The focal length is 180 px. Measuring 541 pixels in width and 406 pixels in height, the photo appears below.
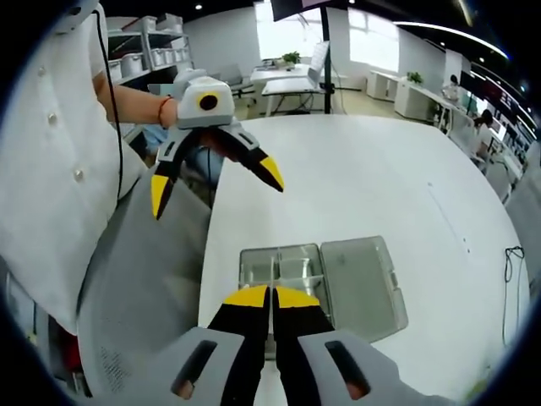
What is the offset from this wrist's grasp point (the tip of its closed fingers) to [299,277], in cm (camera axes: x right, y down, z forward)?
(4.1, 4.9, 13.9)

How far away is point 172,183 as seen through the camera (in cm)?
19.3

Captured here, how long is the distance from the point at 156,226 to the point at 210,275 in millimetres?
127

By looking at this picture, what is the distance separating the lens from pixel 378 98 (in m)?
3.230

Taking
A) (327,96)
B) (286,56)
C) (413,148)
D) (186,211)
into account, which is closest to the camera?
(186,211)

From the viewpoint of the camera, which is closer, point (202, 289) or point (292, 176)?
point (202, 289)

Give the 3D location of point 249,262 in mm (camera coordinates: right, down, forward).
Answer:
(-32, 84, 262)

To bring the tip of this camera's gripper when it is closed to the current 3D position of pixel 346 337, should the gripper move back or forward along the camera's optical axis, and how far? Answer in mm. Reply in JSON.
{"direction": "back", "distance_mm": 73}

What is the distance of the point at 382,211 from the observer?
1.085 ft

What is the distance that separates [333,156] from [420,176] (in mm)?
287

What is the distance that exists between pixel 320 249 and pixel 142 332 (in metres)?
0.303

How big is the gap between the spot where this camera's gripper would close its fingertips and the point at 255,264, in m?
0.170

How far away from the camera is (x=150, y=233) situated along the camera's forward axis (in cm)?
24.8

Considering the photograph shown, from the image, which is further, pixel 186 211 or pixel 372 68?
pixel 372 68

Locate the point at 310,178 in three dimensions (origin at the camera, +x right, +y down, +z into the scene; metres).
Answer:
(0.095, -0.068, 0.417)

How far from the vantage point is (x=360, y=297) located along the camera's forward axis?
208 mm

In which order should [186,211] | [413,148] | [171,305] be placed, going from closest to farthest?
[171,305]
[186,211]
[413,148]

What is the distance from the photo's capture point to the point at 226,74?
284.1 centimetres

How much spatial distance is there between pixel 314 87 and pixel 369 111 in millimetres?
2864

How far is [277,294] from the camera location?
9.9 cm

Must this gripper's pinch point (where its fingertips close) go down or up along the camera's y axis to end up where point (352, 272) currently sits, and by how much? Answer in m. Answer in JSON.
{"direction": "down", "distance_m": 0.036}

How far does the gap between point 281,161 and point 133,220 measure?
37.8 centimetres

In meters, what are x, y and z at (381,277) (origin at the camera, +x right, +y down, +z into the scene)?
(0.170, 0.107, 0.222)

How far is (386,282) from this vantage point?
0.213 m

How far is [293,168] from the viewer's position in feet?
1.467

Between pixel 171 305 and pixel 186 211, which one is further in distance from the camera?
pixel 186 211

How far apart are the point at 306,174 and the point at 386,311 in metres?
0.343
